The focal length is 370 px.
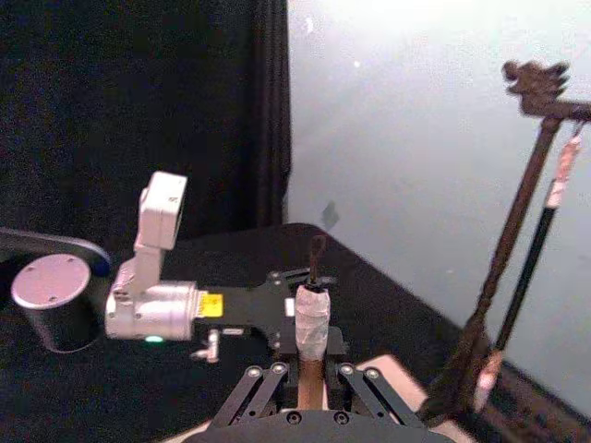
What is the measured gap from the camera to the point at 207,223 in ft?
3.080

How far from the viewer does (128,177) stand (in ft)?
2.628

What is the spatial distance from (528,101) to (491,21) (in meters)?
0.240

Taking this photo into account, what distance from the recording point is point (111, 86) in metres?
0.729

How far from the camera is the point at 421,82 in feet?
1.830

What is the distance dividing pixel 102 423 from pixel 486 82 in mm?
604

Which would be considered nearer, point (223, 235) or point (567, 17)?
point (567, 17)

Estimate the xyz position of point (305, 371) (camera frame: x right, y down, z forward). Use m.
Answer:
(0.005, 0.059, 0.143)

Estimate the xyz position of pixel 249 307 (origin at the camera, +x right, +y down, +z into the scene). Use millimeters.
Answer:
(-43, 84, 355)

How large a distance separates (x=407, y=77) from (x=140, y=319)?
51.9cm

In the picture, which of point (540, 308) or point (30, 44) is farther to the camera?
point (30, 44)

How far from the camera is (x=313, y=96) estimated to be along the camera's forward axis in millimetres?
821

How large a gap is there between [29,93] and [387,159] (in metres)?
0.668

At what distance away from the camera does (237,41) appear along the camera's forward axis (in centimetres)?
83.5

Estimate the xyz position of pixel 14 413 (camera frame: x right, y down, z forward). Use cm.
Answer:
(-29.6, 20.3, 38.4)

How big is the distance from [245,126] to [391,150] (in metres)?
0.416

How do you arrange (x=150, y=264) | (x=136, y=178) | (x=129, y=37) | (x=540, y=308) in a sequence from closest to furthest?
(x=150, y=264) → (x=540, y=308) → (x=129, y=37) → (x=136, y=178)

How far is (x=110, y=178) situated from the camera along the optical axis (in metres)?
0.782

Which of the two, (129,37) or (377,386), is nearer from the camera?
(377,386)

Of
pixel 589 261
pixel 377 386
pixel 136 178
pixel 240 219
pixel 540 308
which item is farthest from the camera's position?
pixel 240 219

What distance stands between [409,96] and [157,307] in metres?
0.491

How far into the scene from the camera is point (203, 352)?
32.7 centimetres

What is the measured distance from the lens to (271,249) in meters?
0.776
